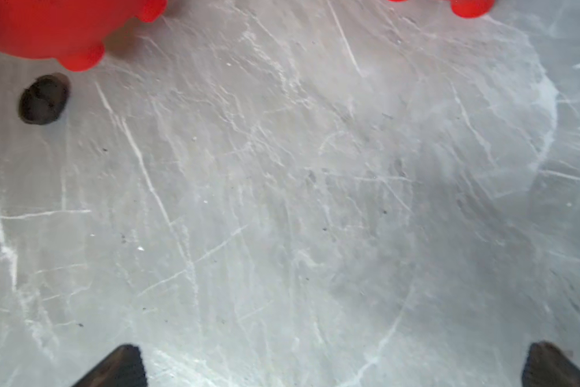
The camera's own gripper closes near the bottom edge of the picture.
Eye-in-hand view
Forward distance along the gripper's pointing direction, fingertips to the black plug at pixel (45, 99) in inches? about 8 inches
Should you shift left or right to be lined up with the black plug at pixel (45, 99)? left
